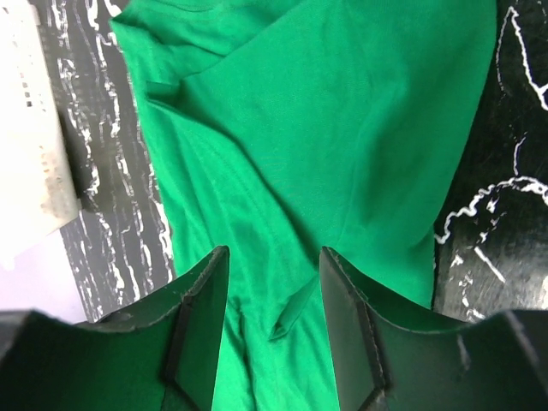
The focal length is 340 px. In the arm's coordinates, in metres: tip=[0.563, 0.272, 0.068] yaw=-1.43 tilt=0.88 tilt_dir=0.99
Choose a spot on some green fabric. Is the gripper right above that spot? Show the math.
Green fabric: at (305, 123)
Going straight down, the gripper lands at: (324, 227)
Error right in the picture: about -0.014 m
Error up in the picture: about 0.052 m
Picture right, in the arm's axes = (cos(yaw), sin(yaw)) = (cos(-1.43), sin(-1.43)) = (0.140, -0.990)
Picture up, in the arm's axes = (-sin(yaw), cos(yaw)) = (0.990, 0.140)
Move = error right * picture right + error up * picture up = -0.014 * (0.140, -0.990) + 0.052 * (0.990, 0.140) = (0.050, 0.021) m
Target = tip + move = (0.563, 0.272) + (0.050, 0.021) = (0.613, 0.293) m
Length of the move = sqrt(0.050^2 + 0.021^2) = 0.054 m
Lined up (within 0.02 m)? 0.054 >= 0.02, so no
